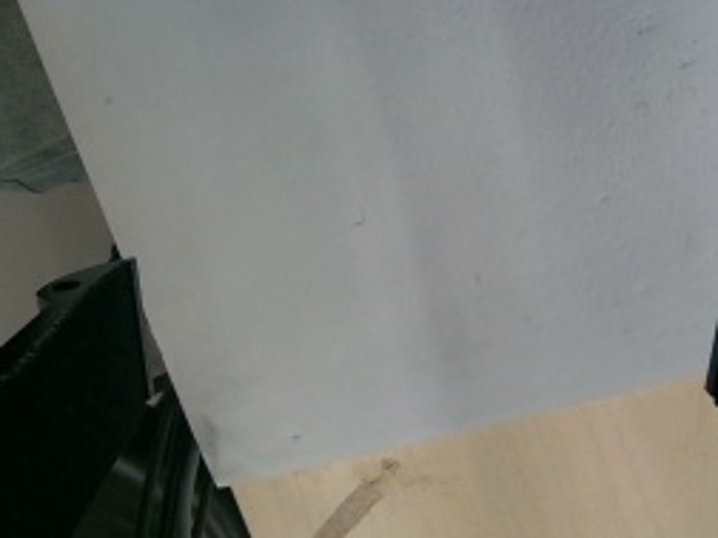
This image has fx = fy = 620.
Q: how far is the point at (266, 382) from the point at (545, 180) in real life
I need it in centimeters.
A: About 14.4 cm, straight-line.
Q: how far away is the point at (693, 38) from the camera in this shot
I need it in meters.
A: Depth: 0.225 m.
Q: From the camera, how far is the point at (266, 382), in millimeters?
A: I'd say 270 mm.
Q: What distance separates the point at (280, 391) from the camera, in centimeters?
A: The point at (280, 391) sits about 27.1 cm away.
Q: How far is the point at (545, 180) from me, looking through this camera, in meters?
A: Looks like 0.241 m.
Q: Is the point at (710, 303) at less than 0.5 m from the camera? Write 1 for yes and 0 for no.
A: 1
